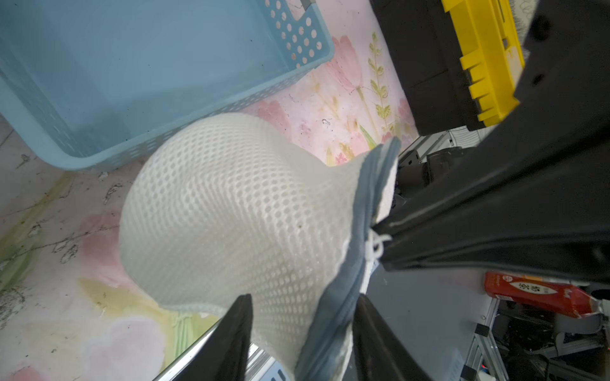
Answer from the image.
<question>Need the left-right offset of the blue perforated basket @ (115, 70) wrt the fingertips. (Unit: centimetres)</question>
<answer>19.0 to the left</answer>
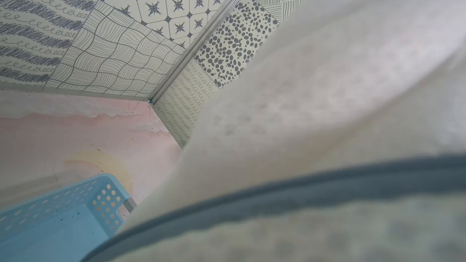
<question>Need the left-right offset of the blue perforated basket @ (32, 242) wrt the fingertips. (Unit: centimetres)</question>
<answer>32.7 to the left</answer>
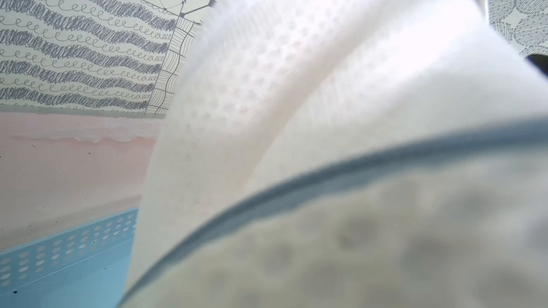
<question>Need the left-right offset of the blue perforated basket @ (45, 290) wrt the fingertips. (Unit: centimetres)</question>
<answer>30.7 to the left</answer>
